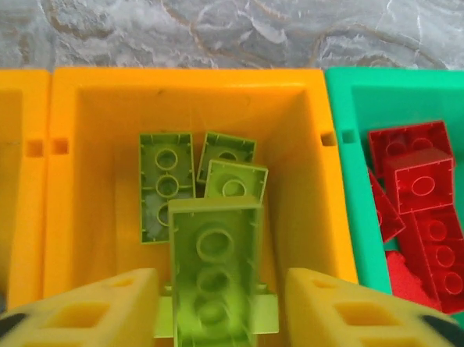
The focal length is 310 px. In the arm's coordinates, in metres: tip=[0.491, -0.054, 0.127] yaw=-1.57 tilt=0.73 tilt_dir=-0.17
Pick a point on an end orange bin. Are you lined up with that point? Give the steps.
End orange bin: at (277, 107)
Spot straight below the gripper: (211, 278)
Offset right in the picture: about 0.033 m
Offset up in the picture: about 0.079 m
Picture right, in the arm's axes = (cos(yaw), sin(yaw)) = (cos(-1.57), sin(-1.57)) = (0.001, -1.000)
Picture up, in the arm's axes = (-sin(yaw), cos(yaw)) = (1.000, 0.001)
Move = offset right * picture right + offset up * picture up = 0.033 * (0.001, -1.000) + 0.079 * (1.000, 0.001) = (0.079, -0.033) m
New position = tip + move = (0.491, -0.054) + (0.079, -0.033) = (0.570, -0.087) m
Distance to move = sqrt(0.079^2 + (-0.033)^2) = 0.086 m
Lined up (within 0.02 m)? 0.086 >= 0.02, so no
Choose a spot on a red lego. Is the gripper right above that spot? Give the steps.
Red lego: at (388, 143)
Spot straight below the gripper: (211, 278)
Offset right in the picture: about 0.120 m
Offset up in the picture: about 0.079 m
Picture right, in the arm's axes = (cos(yaw), sin(yaw)) = (cos(-1.57), sin(-1.57)) = (0.001, -1.000)
Picture up, in the arm's axes = (-sin(yaw), cos(yaw)) = (1.000, 0.001)
Move = offset right * picture right + offset up * picture up = 0.120 * (0.001, -1.000) + 0.079 * (1.000, 0.001) = (0.079, -0.120) m
New position = tip + move = (0.491, -0.054) + (0.079, -0.120) = (0.570, -0.174) m
Distance to move = sqrt(0.079^2 + (-0.120)^2) = 0.144 m
Lined up (within 0.02 m)? 0.144 >= 0.02, so no
